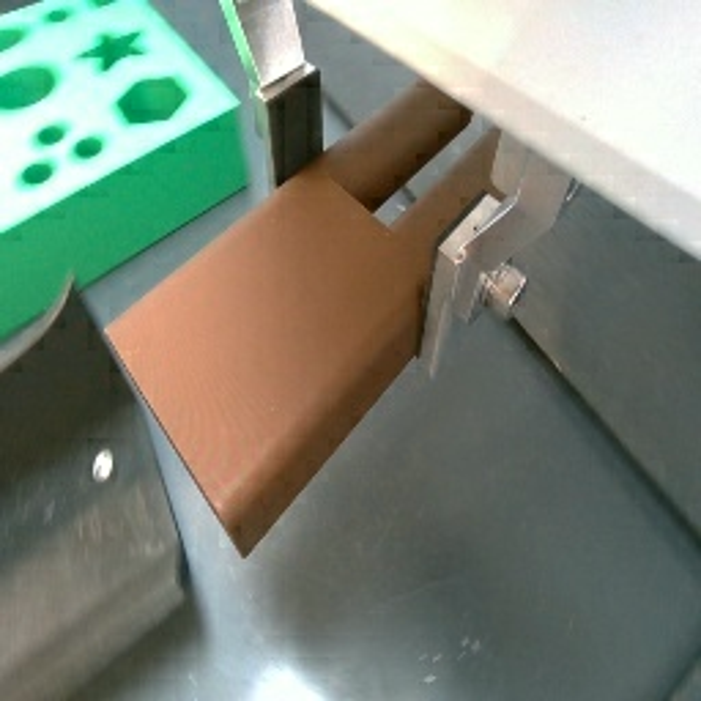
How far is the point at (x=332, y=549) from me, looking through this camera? 20.1 centimeters
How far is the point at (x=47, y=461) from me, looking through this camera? 21.6 centimeters
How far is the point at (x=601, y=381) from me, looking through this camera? 22.2 centimeters
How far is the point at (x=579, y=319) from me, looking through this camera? 23.0 centimeters
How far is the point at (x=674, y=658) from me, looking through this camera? 17.8 centimeters
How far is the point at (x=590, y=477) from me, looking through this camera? 21.5 centimeters
